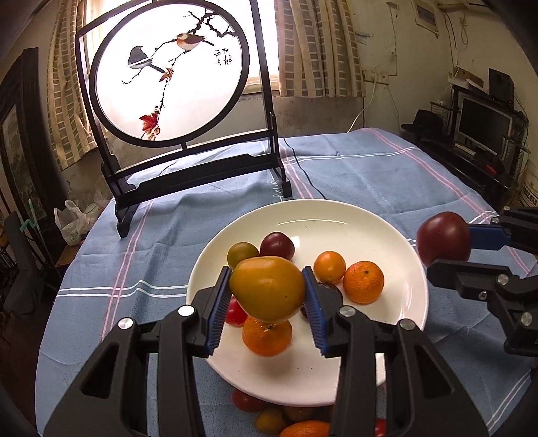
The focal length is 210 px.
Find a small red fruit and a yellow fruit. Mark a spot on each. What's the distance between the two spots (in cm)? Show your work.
Small red fruit: pixel (236, 316), depth ≈ 17.9 cm
Yellow fruit: pixel (268, 285), depth ≈ 9.6 cm
Gap across the image ≈ 6.6 cm
Depth gap = 17.9 − 9.6 = 8.3 cm
Distance = √(gap across the image² + depth gap²) = √(6.6² + 8.3²) = 10.6 cm
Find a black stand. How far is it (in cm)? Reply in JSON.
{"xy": [127, 196], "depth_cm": 37.6}
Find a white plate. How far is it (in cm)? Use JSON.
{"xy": [298, 376], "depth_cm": 14.0}
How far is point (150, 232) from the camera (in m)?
0.332
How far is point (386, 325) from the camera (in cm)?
6.9
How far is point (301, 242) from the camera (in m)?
0.268
